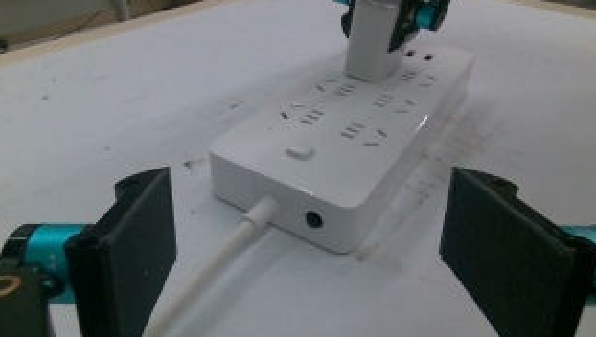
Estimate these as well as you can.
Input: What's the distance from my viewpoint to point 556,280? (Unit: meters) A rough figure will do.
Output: around 0.07 m
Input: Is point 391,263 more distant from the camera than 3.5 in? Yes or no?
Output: yes
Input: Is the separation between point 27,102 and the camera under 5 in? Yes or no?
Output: no
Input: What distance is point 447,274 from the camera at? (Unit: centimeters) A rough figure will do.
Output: around 19 cm
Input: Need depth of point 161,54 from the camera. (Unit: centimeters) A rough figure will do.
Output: around 39 cm
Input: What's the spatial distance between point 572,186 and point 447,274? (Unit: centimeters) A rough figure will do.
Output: around 11 cm
